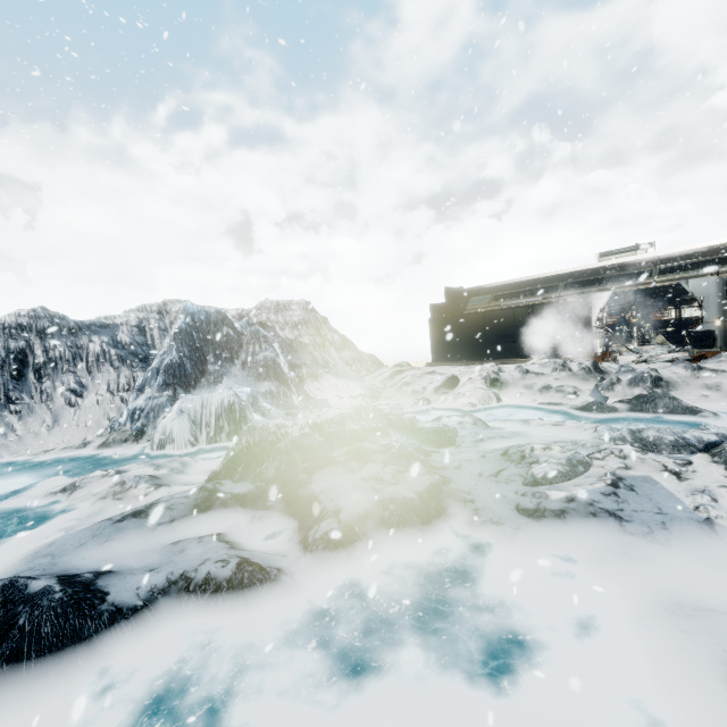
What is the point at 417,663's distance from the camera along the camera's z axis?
307cm

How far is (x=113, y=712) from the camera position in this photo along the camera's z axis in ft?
9.38

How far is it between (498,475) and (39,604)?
581 centimetres

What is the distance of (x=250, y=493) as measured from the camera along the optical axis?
5.98 metres

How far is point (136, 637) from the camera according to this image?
3377mm

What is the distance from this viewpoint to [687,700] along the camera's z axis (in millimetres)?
2490

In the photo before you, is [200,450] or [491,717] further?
[200,450]

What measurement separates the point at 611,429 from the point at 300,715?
829 cm

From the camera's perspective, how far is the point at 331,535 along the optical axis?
4477mm

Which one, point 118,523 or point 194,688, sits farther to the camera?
point 118,523

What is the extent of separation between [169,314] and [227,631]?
64.7 feet

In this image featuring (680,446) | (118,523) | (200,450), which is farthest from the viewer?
(200,450)

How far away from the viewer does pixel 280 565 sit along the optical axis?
13.6ft

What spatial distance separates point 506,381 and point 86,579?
13353 millimetres

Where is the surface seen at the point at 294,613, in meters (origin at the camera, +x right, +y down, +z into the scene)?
(-0.69, 2.52, 3.65)

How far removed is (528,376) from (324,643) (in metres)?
12.6

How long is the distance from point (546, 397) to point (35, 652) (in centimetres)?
1306

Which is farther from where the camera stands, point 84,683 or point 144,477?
point 144,477

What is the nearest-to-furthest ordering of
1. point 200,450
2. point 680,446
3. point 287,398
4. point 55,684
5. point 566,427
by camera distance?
point 55,684 → point 680,446 → point 566,427 → point 200,450 → point 287,398

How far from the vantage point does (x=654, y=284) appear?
1481 centimetres

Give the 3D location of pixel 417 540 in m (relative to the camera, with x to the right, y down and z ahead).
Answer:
(0.67, 2.21, 4.54)

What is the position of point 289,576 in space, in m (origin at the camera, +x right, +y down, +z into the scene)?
(-0.81, 2.33, 3.97)

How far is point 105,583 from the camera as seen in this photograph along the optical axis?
12.6 ft
